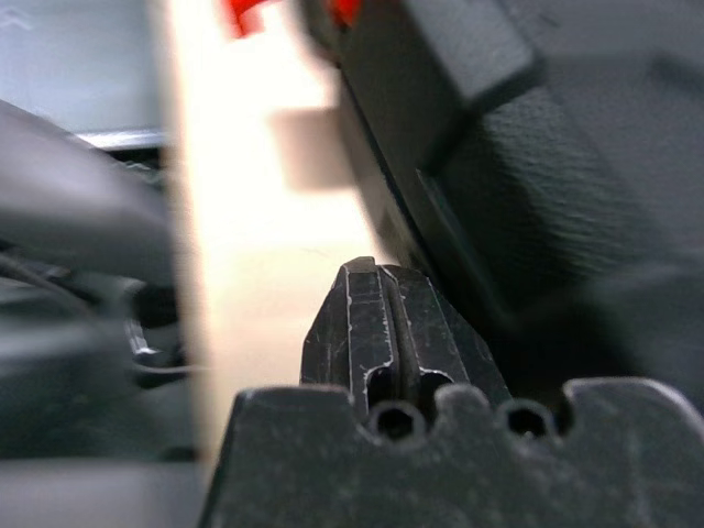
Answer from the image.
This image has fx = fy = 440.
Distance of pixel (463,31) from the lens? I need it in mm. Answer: 81 mm.
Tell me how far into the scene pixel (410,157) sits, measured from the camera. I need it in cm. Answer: 9.6 cm.
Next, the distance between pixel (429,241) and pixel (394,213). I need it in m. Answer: 0.016 m.
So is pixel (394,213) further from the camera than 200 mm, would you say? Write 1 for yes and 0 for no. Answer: 0
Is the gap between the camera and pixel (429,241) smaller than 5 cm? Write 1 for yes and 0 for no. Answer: 0
